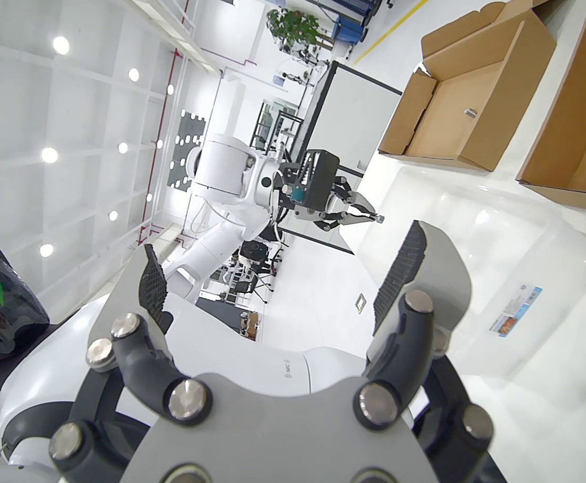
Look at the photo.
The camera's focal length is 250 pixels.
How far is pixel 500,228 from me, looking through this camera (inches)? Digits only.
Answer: 13.4
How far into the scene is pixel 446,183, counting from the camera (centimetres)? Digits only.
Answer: 47.3
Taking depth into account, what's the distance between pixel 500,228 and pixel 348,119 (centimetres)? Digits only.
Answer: 85.1
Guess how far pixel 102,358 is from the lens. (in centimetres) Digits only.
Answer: 7.0
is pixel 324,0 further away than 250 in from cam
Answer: No
